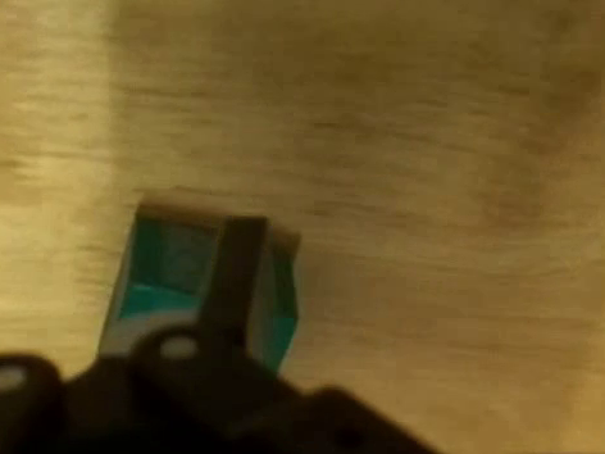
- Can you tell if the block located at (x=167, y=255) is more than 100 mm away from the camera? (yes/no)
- yes
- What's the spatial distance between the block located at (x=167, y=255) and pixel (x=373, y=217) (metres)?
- Somewhere around 0.049 m.
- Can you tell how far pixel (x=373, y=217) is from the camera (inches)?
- Depth: 8.6 in.
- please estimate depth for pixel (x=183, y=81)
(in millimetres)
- Approximately 201 mm.
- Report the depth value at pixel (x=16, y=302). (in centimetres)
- About 22.4 cm from the camera.
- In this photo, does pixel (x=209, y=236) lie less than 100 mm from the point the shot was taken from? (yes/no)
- no
